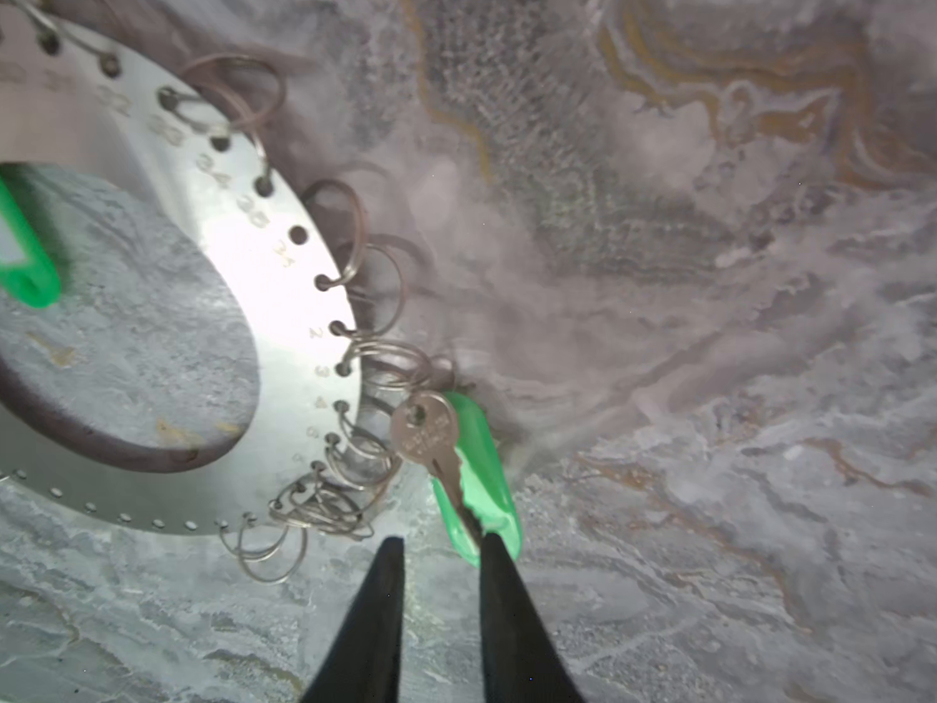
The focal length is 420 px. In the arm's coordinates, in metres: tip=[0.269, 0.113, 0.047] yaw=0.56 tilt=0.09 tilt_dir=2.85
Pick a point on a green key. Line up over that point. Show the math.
Green key: pixel (478, 466)
Spot straight below the gripper: (437, 510)
Gap right in the picture ≈ 0.010 m
Gap up in the picture ≈ 0.009 m
Picture right, in the arm's axes = (cos(yaw), sin(yaw)) = (cos(0.56), sin(0.56)) = (0.847, 0.531)
Picture up, in the arm's axes = (-sin(yaw), cos(yaw)) = (-0.531, 0.847)
Move = gap right × picture right + gap up × picture up = 0.010 × (0.847, 0.531) + 0.009 × (-0.531, 0.847) = (0.004, 0.013) m
Target = tip + move = (0.269, 0.113) + (0.004, 0.013) = (0.273, 0.126) m
Distance to move = √(0.004² + 0.013²) = 0.014 m
Lined up before the move (within 0.02 m)? 0.014 < 0.02, so yes
